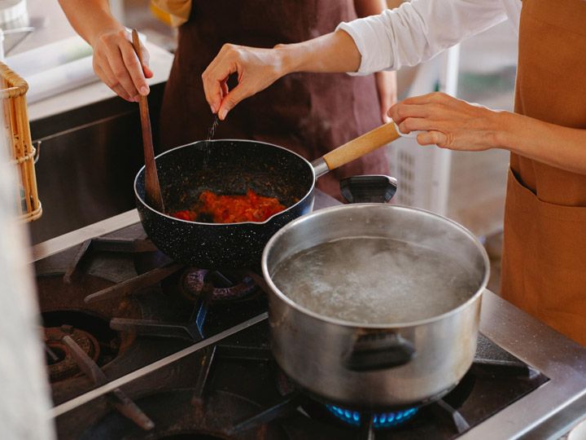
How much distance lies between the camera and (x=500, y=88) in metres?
3.24

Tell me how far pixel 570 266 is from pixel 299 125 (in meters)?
0.80

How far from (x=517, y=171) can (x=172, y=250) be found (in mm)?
751

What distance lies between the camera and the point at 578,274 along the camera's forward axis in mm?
1351

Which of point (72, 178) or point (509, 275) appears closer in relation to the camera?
point (509, 275)

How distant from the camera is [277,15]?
5.76ft

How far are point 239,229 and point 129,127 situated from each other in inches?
45.7

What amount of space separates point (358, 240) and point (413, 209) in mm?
95

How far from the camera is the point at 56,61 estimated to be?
2.07 metres

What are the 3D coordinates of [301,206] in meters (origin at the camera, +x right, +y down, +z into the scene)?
(0.01, -0.02, 1.10)

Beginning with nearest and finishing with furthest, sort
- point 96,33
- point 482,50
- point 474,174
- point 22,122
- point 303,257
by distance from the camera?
point 303,257, point 22,122, point 96,33, point 482,50, point 474,174

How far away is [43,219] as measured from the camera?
6.53 feet

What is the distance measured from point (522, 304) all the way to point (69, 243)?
94 cm

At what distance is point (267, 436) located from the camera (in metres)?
0.90

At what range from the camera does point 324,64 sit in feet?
4.80

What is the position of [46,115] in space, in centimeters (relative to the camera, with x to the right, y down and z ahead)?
(-67, -28, 191)

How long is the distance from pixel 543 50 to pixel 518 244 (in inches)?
16.2

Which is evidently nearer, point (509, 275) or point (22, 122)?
point (22, 122)

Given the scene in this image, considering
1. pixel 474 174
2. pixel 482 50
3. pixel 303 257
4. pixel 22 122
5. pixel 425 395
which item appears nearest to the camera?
pixel 425 395

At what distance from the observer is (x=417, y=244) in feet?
3.31

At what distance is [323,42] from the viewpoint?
1.46 metres

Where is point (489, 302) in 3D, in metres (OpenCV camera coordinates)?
(0.31, 0.13, 1.13)

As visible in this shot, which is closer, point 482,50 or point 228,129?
point 228,129
